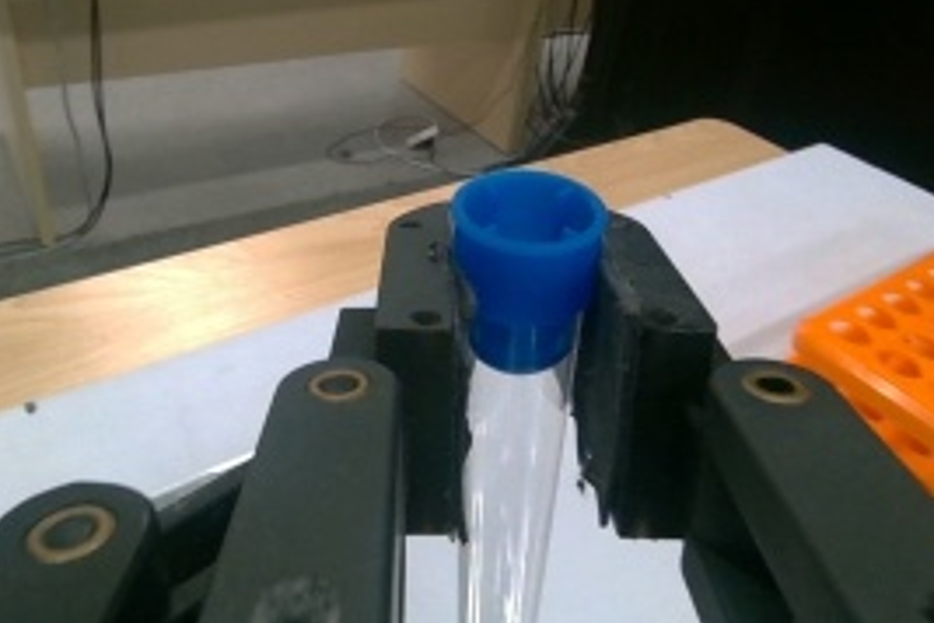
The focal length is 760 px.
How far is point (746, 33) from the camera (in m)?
1.354
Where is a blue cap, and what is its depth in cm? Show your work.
Position in the image: (529, 267)
Edge pixels: (456, 271), (596, 271)
Size in the image = 596 - 456 = 140 px
True size ≈ 1.7 cm
Distance from the camera = focal length * true size / size in the image = 760 * 1.7 / 140 = 9.2 cm
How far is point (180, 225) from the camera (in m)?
1.630
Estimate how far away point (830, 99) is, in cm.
124.4
